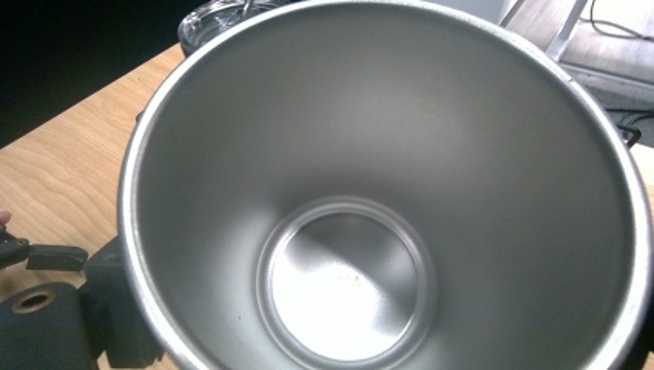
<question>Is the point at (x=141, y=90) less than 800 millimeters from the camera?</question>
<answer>Yes.</answer>
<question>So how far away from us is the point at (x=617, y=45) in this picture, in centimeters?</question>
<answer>153.4 centimeters.</answer>
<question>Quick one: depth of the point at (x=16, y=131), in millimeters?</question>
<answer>703 millimeters.</answer>
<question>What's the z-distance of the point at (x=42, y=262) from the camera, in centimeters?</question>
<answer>27.4 centimeters.</answer>
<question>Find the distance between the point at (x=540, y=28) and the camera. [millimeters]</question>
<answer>1614 millimeters.</answer>
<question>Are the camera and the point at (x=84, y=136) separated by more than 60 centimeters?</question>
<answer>No.</answer>
